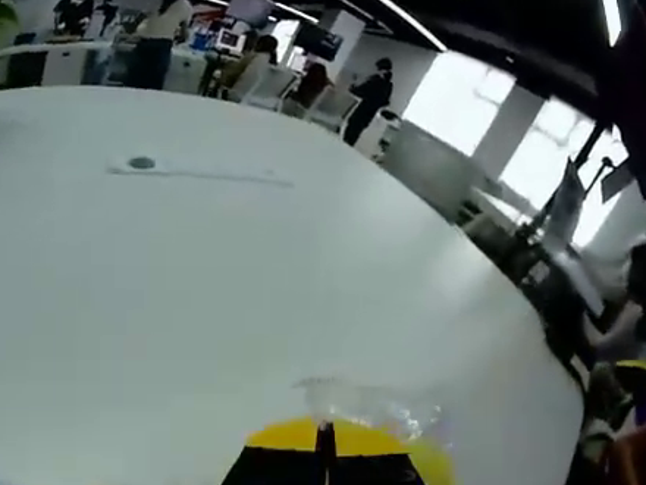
extra camera distance the surface at x=429, y=234 compared to the surface at x=231, y=437: 44.7 centimetres
the surface at x=231, y=437–the surface at x=237, y=259 distance: 16.6 centimetres
nearer of the surface at x=237, y=259 and the surface at x=179, y=181: the surface at x=237, y=259
the surface at x=131, y=71 depth: 186.6 centimetres
